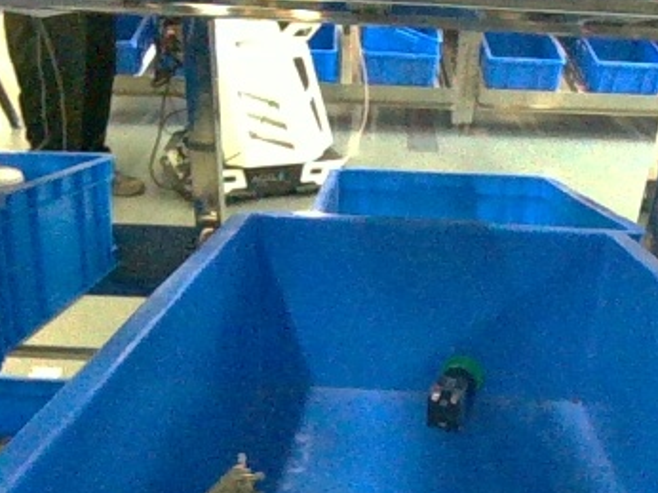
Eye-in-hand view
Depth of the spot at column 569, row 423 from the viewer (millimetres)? 666 mm
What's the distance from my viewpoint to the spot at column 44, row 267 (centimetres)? 88.3 cm
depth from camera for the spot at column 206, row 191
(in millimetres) 1112 mm
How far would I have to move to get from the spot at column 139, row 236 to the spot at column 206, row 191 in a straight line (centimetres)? 12.8 cm
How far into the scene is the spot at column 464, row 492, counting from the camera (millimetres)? 566 mm
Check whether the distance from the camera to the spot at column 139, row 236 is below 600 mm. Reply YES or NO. NO
